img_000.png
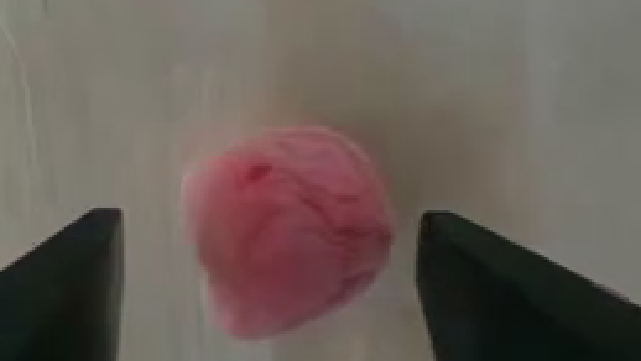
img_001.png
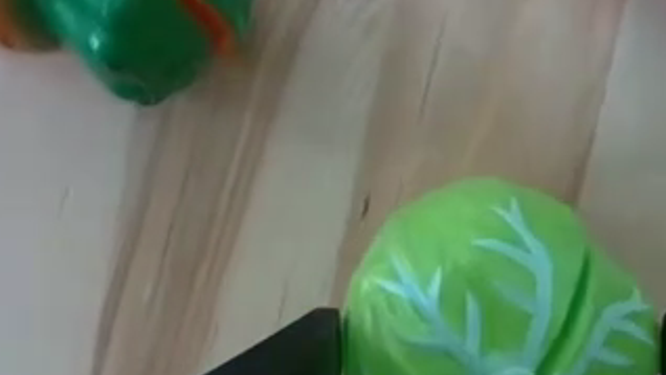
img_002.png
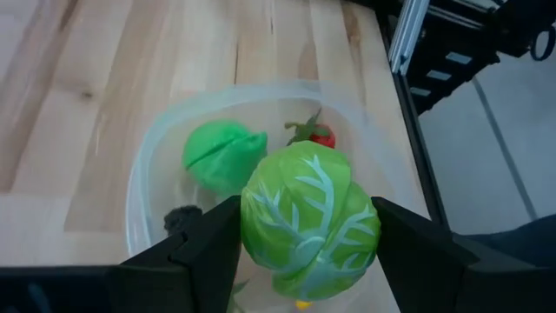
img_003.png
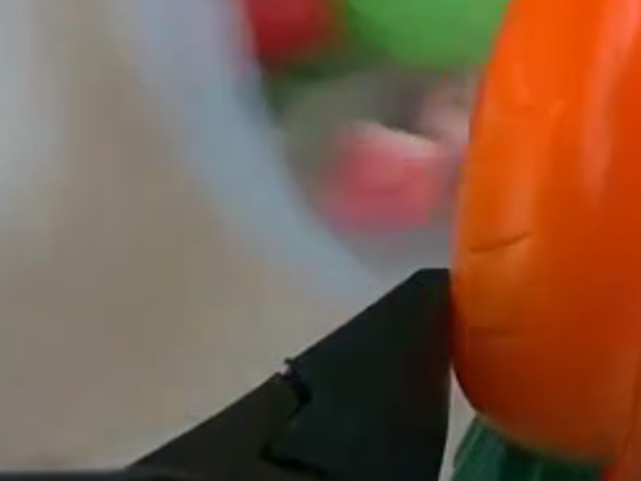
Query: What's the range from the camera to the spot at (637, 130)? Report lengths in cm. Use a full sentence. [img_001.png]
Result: From the look of it, the spot at (637, 130) is 15.3 cm from the camera.
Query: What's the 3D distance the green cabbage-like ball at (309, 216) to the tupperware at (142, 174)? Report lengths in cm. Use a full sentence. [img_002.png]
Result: The green cabbage-like ball at (309, 216) and the tupperware at (142, 174) are 17.4 cm apart.
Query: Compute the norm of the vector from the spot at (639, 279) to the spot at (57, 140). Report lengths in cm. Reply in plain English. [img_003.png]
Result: Straight-line distance, the spot at (639, 279) to the spot at (57, 140): 17.1 cm.
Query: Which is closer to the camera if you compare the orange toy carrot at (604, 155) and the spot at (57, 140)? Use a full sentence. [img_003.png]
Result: Between the spot at (57, 140) and the orange toy carrot at (604, 155), the nearer to the camera turns out to be the orange toy carrot at (604, 155).
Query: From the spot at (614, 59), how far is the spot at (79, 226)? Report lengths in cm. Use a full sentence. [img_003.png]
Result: distance from the spot at (614, 59) to the spot at (79, 226) is roughly 17.0 cm
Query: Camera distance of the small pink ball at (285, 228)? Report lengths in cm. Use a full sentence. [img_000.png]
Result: The range from the camera to the small pink ball at (285, 228) is 10.2 cm.
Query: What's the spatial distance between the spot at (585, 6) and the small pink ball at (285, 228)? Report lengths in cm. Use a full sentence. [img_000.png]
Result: Measured point to point, the spot at (585, 6) and the small pink ball at (285, 228) are 5.8 cm apart.
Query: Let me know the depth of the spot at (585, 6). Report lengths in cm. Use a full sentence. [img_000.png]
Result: From the lens, the spot at (585, 6) is about 12.3 cm away.
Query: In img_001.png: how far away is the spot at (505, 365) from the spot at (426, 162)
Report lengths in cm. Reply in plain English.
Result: Straight-line distance, the spot at (426, 162) to the spot at (505, 365): 6.6 cm.
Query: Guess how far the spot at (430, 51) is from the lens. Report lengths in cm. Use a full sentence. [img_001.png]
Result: The camera is separated from the spot at (430, 51) by 15.7 cm.
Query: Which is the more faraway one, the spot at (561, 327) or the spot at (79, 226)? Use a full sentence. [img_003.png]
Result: Between the spot at (561, 327) and the spot at (79, 226), the more distant from the lens is the spot at (79, 226).
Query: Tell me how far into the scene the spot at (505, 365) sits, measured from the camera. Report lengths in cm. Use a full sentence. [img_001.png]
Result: The depth of the spot at (505, 365) is 10.0 cm.
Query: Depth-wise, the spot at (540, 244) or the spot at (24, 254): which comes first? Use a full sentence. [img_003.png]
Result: Measured from the camera, the closer of the spot at (540, 244) and the spot at (24, 254) is the spot at (540, 244).
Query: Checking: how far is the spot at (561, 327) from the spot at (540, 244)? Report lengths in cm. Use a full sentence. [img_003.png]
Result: Measured point to point, the spot at (561, 327) and the spot at (540, 244) are 0.9 cm apart.
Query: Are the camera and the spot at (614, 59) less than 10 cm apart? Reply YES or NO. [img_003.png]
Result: YES
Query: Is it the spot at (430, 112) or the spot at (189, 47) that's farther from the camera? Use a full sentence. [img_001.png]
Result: From the camera's viewpoint, the farther of the spot at (430, 112) and the spot at (189, 47) is the spot at (430, 112).
